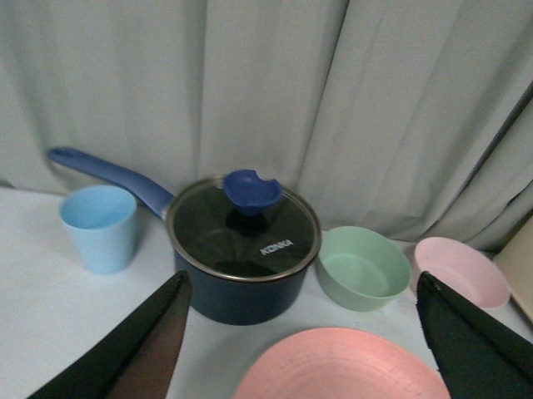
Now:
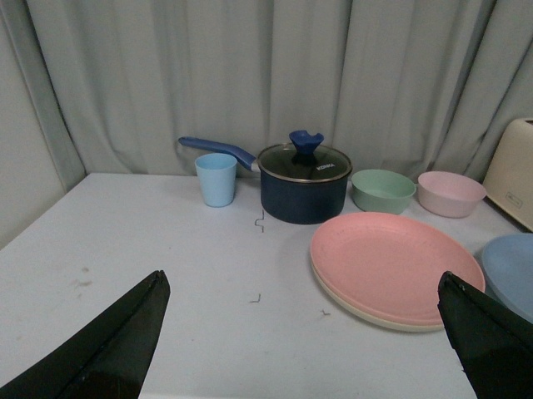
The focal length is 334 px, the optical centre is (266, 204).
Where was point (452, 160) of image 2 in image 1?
[464, 222]
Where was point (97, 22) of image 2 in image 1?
out of view
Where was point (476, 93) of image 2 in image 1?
[528, 142]
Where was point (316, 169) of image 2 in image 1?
[261, 252]
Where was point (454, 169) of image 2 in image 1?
[462, 233]
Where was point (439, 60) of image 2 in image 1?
[488, 83]
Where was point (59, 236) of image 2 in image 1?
out of view
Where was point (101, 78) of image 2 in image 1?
out of view
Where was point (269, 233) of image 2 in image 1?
hidden
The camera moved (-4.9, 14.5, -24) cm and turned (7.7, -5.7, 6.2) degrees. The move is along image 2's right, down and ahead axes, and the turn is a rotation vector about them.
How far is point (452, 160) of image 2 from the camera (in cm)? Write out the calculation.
In image 1: (464, 222)
Lens distortion: small
Without the rotation = (464, 222) rotated by (-7.7, 5.7, -6.2) degrees = (518, 245)
Shift in y = 245 - 160 = 85 px
Pixels from centre = 245 - 204 = 41 px
Depth = (focal length × move down - pixels from centre × move ahead) / shift = (334 × 14.5 - 41 × (-24)) / 85 = (4843 - (-984)) / 85 = 5827 / 85 = 68.6 cm
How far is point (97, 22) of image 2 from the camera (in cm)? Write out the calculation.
In image 1: out of view, so can't triangulate
Depth ≈ 55.6 cm
